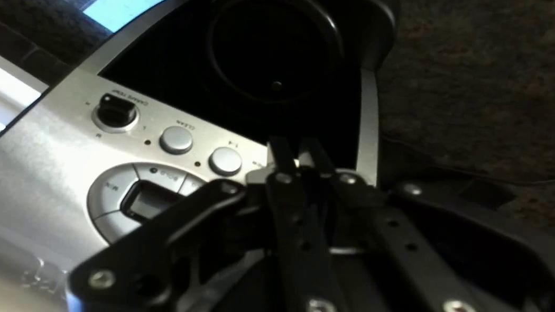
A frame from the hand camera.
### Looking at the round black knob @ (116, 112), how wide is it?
1.6 cm.

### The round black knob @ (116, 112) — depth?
17.1 cm.

